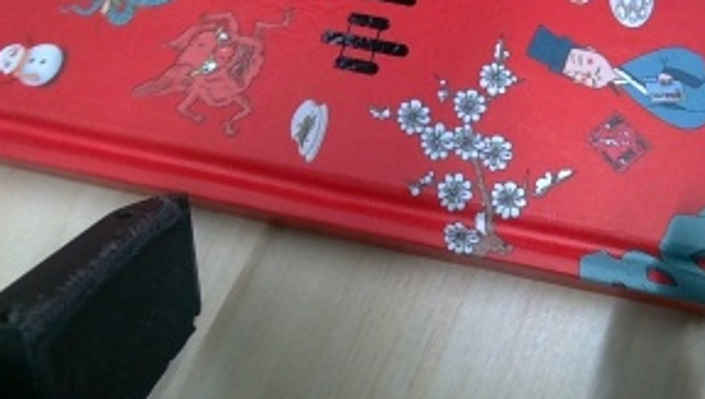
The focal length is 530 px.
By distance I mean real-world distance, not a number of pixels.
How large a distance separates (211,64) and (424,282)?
2.27 inches

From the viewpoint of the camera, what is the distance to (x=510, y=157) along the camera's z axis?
91 millimetres

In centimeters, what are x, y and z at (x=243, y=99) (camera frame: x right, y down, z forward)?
(-2.0, -1.8, 9.8)

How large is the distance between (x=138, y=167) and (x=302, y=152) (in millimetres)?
29

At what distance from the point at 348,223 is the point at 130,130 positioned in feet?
0.138

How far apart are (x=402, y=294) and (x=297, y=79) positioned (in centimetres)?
4.5

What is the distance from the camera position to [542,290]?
0.329 feet

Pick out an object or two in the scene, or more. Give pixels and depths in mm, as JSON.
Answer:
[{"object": "red book", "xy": [478, 40], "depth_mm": 99}]

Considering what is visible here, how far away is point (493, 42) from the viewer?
0.324 ft

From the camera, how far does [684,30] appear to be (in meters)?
0.098

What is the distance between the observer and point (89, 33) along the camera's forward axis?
4.14 inches

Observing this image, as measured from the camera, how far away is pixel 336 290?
103 mm

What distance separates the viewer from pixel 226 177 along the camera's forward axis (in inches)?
3.72

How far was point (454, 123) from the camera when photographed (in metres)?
0.094

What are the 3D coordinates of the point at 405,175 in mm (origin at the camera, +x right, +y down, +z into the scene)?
(9, -4, 91)
